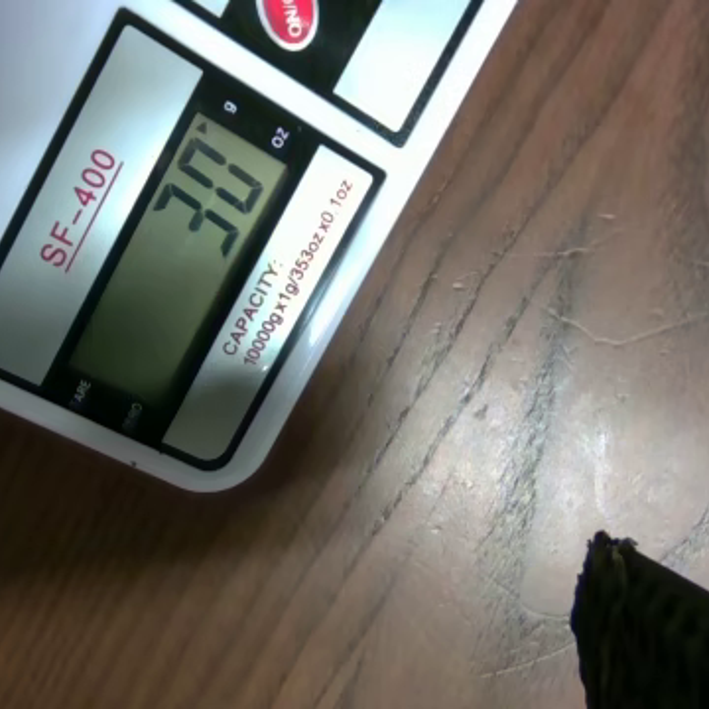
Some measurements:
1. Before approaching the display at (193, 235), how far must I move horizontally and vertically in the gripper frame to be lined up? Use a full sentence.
Aligning the claw with the display at (193, 235) in the gripper's own frame takes 1.6cm to the left and 4.0cm up.
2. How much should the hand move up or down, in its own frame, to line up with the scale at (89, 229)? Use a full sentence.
The TCP, moving up or down in the gripper frame to center on the scale at (89, 229), needs to go 4.2cm up.
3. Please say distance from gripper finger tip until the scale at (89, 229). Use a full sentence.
Measured from the fingertips, the scale at (89, 229) is 6.9cm away.
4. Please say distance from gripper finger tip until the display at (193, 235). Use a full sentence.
Measured from the fingertips, the display at (193, 235) is 6.3cm away.
